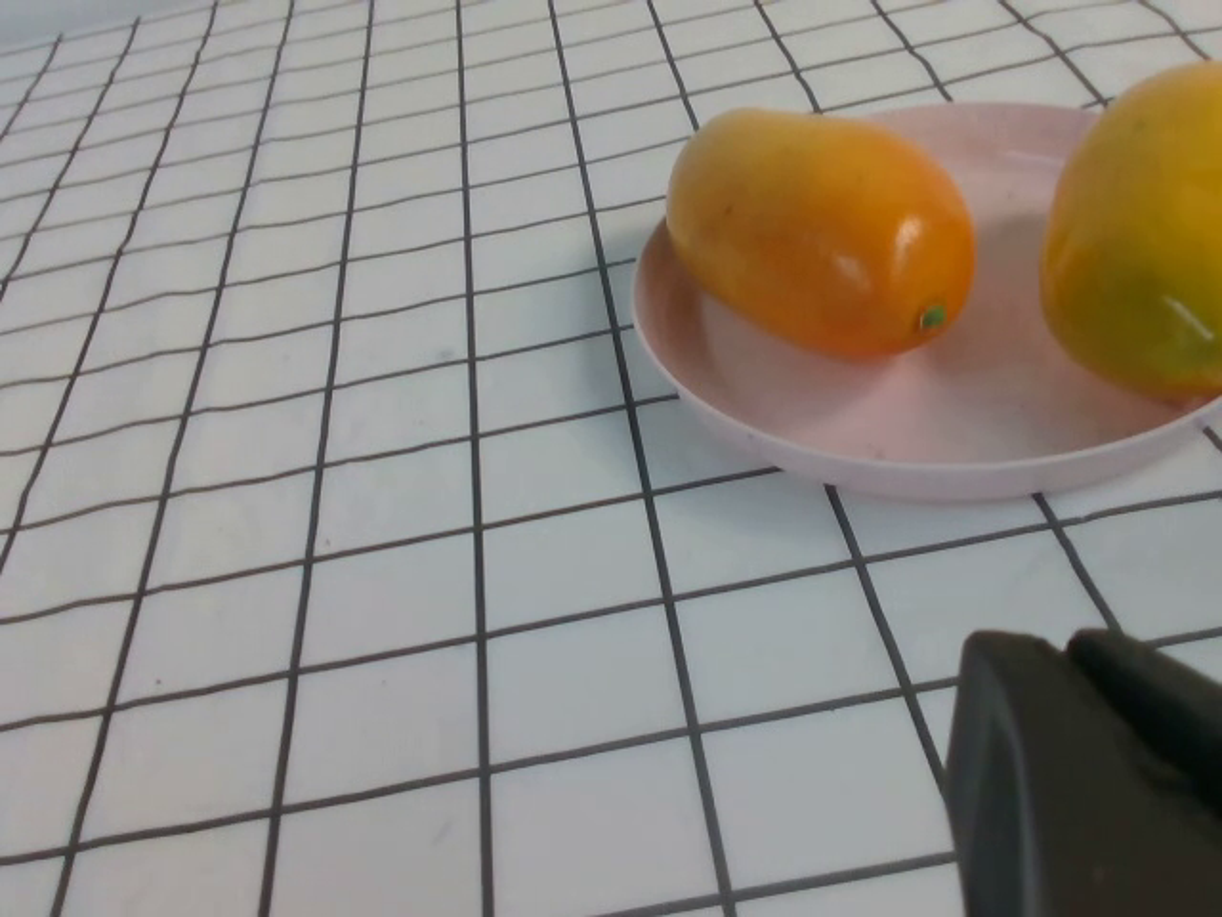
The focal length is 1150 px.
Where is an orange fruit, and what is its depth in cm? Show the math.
Position in the image: (821, 230)
Opposite edges: (792, 342), (850, 120)
Size in pixels = sqrt((850 - 792)**2 + (342 - 120)**2) = 229 px
Physical size ~ 6.2 cm
Distance = focal length * physical size / size in pixels = 1150 * 6.2 / 229 = 31.1 cm
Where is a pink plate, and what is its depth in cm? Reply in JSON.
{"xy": [917, 449], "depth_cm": 30.1}
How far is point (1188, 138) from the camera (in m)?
0.274
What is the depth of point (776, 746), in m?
0.246
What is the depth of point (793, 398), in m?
0.323
